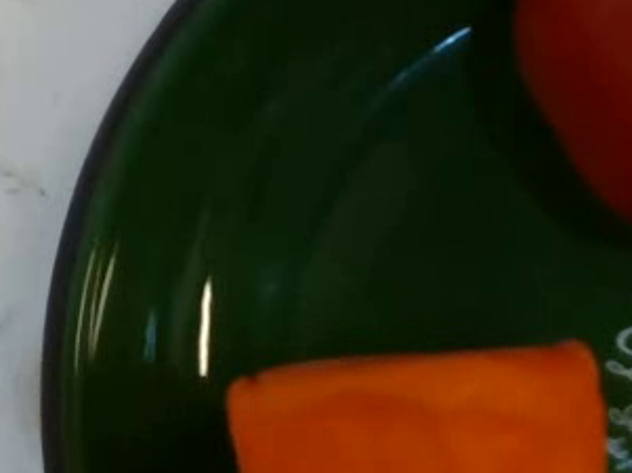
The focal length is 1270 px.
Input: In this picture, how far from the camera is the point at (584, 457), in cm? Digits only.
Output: 18.8
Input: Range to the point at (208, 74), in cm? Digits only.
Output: 23.3
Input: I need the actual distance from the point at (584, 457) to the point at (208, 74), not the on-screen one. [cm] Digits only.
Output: 9.6
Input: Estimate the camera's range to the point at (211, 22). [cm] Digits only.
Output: 23.1
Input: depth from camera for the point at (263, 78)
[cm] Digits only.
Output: 23.8
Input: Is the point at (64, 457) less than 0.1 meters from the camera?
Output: No
